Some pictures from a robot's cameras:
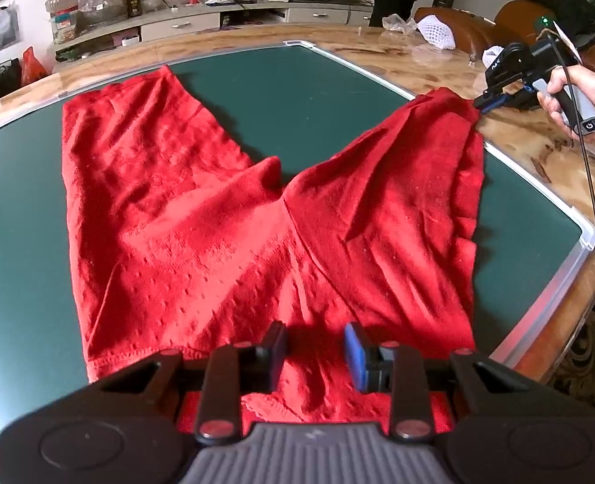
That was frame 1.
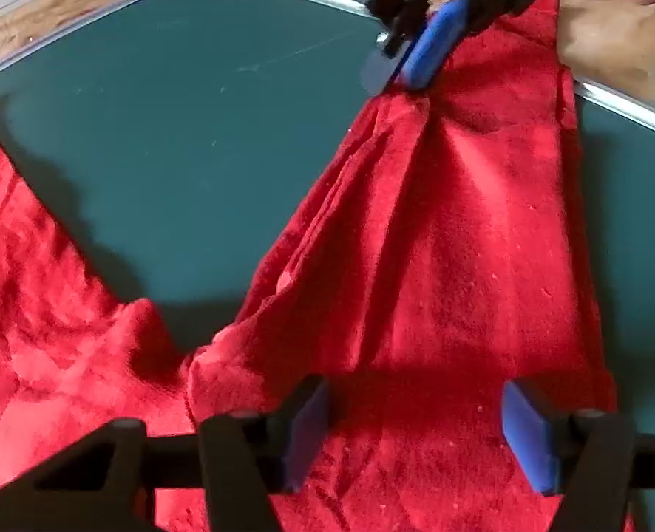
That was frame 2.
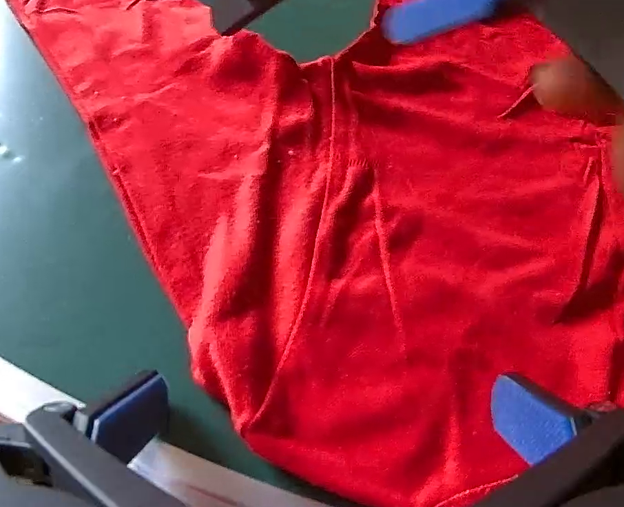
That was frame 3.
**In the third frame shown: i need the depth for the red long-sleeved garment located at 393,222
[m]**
0.211

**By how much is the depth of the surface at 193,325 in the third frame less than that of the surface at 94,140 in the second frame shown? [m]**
0.131

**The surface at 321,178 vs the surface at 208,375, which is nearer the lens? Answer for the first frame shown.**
surface at 208,375

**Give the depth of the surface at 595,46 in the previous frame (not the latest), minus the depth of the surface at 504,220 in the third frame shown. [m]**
0.122

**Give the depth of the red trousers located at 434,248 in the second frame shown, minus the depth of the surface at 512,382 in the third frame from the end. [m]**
0.136

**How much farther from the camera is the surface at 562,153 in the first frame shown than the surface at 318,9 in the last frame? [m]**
0.111

